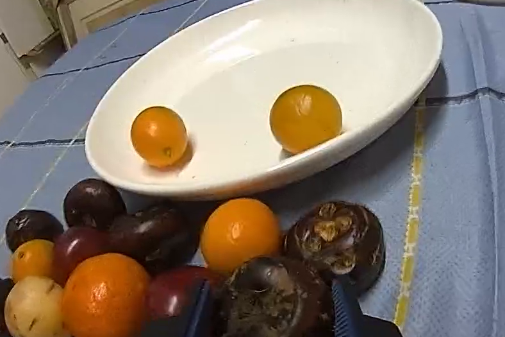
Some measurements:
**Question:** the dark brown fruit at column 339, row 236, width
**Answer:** about 3.9 centimeters

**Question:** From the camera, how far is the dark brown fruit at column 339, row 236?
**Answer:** about 15.3 centimeters

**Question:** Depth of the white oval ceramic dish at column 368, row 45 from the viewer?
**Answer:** about 28.1 centimeters

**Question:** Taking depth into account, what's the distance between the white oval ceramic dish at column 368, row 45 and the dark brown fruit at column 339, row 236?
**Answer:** about 18.7 centimeters

